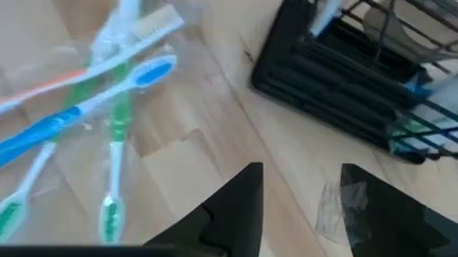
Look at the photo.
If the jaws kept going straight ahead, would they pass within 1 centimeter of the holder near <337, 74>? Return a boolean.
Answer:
False
